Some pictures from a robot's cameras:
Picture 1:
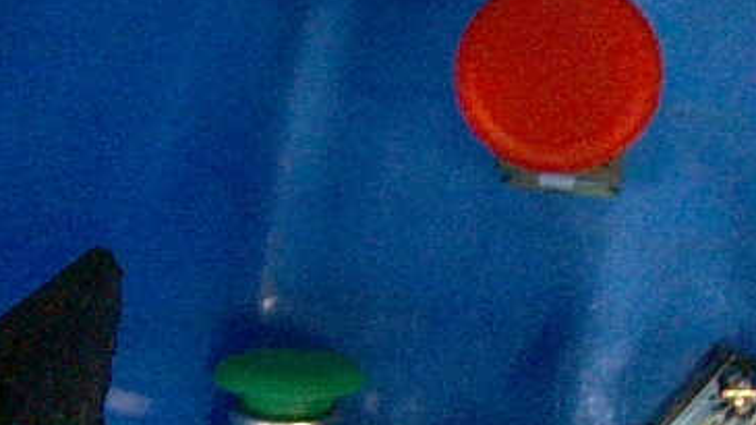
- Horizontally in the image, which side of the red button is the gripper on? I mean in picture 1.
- Left
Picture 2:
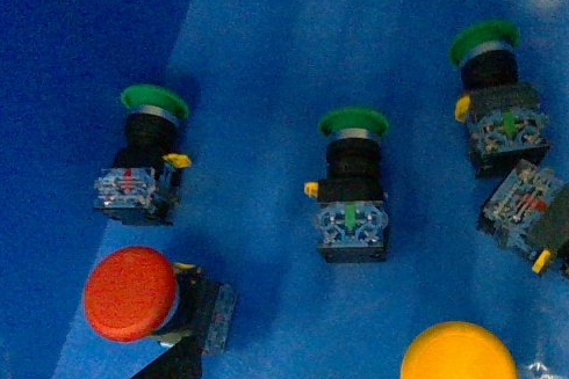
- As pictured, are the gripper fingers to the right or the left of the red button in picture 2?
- Right
